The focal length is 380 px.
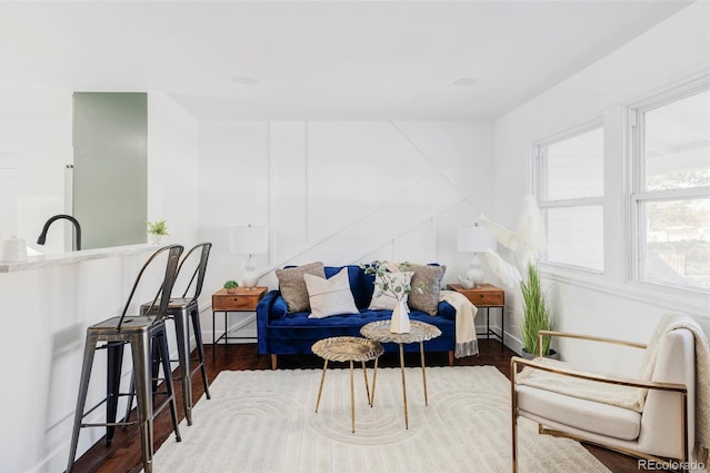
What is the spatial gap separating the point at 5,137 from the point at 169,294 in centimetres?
405

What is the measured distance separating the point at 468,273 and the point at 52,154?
4917mm

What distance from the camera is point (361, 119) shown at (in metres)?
4.55

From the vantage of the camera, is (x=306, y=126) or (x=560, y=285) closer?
(x=560, y=285)

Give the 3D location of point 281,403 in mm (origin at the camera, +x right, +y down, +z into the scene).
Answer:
(-551, 1253, 2882)

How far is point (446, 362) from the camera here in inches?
148

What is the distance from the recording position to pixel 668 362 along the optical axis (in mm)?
1702

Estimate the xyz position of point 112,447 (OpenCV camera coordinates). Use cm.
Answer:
(-149, 129, 235)

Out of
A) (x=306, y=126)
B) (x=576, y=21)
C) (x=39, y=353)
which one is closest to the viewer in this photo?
(x=39, y=353)

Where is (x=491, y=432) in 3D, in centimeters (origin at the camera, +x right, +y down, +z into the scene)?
(88, 126, 246)

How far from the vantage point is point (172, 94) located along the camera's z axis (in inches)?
142

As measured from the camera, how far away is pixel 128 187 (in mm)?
3559

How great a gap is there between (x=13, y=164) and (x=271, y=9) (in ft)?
13.9

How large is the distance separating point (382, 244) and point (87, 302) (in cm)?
303

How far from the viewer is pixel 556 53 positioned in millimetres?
2771

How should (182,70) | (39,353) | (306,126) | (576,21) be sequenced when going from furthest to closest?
(306,126), (182,70), (576,21), (39,353)

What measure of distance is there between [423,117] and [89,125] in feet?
11.1

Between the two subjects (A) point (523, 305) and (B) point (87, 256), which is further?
(A) point (523, 305)

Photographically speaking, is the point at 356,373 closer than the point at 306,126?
Yes

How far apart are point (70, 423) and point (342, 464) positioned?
1576 millimetres

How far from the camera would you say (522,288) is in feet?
11.5

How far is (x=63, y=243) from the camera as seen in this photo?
4164 millimetres

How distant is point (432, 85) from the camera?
3407mm
